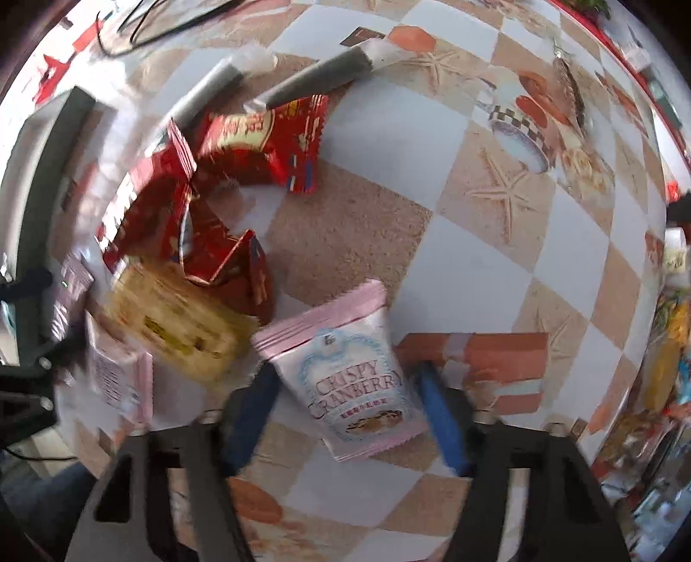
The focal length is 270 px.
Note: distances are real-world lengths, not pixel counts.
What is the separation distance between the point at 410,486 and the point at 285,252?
0.428 ft

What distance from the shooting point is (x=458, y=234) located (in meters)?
0.106

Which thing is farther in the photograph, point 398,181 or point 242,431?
point 398,181

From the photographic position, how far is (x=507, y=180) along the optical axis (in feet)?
0.340

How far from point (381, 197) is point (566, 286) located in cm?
10.6

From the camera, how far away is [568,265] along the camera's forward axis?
4.11 inches

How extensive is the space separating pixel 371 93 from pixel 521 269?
0.110 metres

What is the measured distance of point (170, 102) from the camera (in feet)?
0.314

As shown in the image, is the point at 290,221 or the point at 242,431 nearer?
the point at 242,431

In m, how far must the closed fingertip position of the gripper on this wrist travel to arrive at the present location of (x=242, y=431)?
0.067

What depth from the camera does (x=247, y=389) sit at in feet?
0.285

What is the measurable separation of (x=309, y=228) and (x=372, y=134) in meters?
0.051

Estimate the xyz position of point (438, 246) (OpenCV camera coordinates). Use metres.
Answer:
(0.038, -0.020, 0.106)

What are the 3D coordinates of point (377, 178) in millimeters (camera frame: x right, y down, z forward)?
(12, -49, 104)

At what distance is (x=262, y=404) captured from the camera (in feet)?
0.289

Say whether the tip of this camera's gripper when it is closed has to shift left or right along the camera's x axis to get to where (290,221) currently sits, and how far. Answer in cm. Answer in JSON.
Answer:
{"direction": "left", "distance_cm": 2.5}

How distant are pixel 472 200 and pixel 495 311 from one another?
5.1 cm

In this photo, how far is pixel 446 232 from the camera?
106 millimetres

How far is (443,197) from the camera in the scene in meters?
0.104

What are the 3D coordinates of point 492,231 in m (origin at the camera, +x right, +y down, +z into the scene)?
(0.065, -0.029, 0.105)

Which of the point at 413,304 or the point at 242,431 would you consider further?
the point at 413,304

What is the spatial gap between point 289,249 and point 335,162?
42 millimetres

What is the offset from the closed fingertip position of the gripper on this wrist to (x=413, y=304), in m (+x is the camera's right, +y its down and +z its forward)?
(0.026, -0.032, -0.022)

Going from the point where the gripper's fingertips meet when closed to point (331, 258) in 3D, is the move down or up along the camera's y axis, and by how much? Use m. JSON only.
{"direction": "up", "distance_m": 0.051}

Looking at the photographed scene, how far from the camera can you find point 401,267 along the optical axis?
10.6cm
